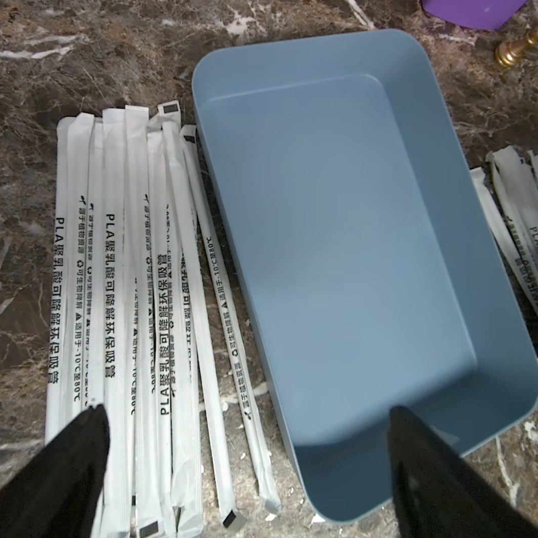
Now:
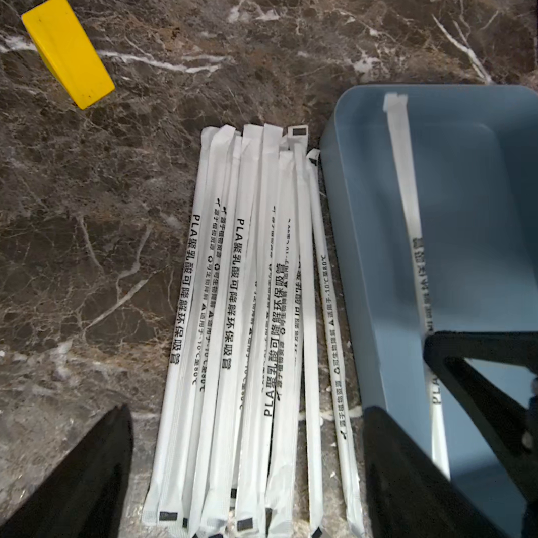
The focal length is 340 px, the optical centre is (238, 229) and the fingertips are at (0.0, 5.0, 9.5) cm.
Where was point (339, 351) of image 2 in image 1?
[236, 332]
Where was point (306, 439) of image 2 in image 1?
[207, 428]
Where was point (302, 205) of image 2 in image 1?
[178, 187]
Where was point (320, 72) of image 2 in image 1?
[190, 39]
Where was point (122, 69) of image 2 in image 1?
out of view
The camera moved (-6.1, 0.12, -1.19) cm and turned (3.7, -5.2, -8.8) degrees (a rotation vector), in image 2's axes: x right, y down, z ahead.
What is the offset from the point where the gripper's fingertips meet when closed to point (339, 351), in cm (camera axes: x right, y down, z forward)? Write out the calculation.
In image 1: (236, 332)
Lens distortion: small
Without the rotation = (236, 332) rotated by (-3.7, 5.2, 8.8) degrees = (249, 357)
Disparity in x = 249 - 339 = -90 px
Pixels from centre = 249 - 238 = 11 px
Depth = (focal length * move right - pixels from centre * move ahead) / disparity = (340 * (-6.1) - 11 * (-1.19)) / (-90) = (-2074 - (-13.09)) / (-90) = -2060.91 / (-90) = 22.9 cm
Right of the camera: about 6.8 cm
Down from the camera: about 7.7 cm
Offset = (right, down, depth) - fingertips = (6.8, 7.7, 22.9) - (0.0, 5.0, 9.5) = (6.8, 2.7, 13.4) cm
Between the fingers? no
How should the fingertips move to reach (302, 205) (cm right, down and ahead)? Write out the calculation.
In image 1: (178, 187)
Lens distortion: small
Without the rotation = (178, 187) rotated by (-3.7, 5.2, 8.8) degrees = (215, 203)
Disparity in x = 215 - 302 = -87 px
Pixels from centre = 215 - 238 = -23 px
Depth = (focal length * move right - pixels from centre * move ahead) / disparity = (340 * (-6.1) - (-23) * (-1.19)) / (-87) = (-2074 - 27.37) / (-87) = -2101.37 / (-87) = 24.2 cm
Right of the camera = (x - centre x) * depth / focal length = (302 - 238) * 24.2 / 340 = 4.6 cm
Down from the camera = (y - centre y) * depth / focal length = (205 - 229) * 24.2 / 340 = -1.7 cm
Offset = (right, down, depth) - fingertips = (4.6, -1.7, 24.2) - (0.0, 5.0, 9.5) = (4.6, -6.7, 14.7) cm
Between the fingers? no
